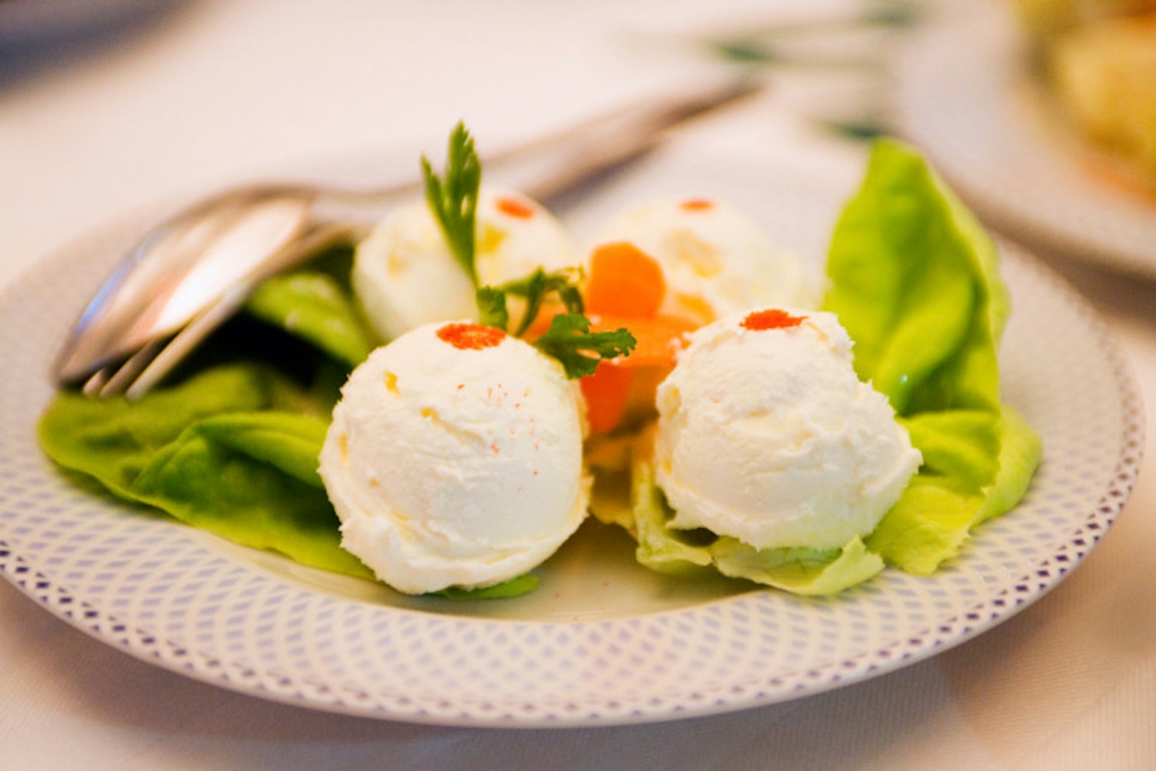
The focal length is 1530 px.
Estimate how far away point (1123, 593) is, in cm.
28.5
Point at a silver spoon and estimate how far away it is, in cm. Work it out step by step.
Location: (295, 234)
Edges: (52, 372), (746, 78)
Size in the image = √((746 - 52)² + (372 - 78)²) = 754 px
Real size ≈ 16.4 cm
Depth = focal length × real size / size in the image = 1530 × 16.4 / 754 = 33.3 cm
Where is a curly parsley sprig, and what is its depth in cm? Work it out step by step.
Location: (533, 287)
Edges: (424, 157), (593, 370)
Size in the image = √((593 - 424)² + (370 - 157)²) = 272 px
Real size ≈ 5.3 cm
Depth = focal length × real size / size in the image = 1530 × 5.3 / 272 = 29.8 cm
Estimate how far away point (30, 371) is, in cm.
30.9
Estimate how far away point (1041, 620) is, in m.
0.28
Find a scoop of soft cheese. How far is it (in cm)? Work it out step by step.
Location: (454, 459)
Edges: (383, 579), (526, 343)
Size in the image = √((526 - 383)² + (579 - 343)²) = 276 px
Real size ≈ 4.9 cm
Depth = focal length × real size / size in the image = 1530 × 4.9 / 276 = 27.2 cm
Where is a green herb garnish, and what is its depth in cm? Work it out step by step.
Location: (457, 197)
Edges: (454, 126), (475, 285)
Size in the image = √((475 - 454)² + (285 - 126)²) = 160 px
Real size ≈ 3.3 cm
Depth = focal length × real size / size in the image = 1530 × 3.3 / 160 = 31.6 cm
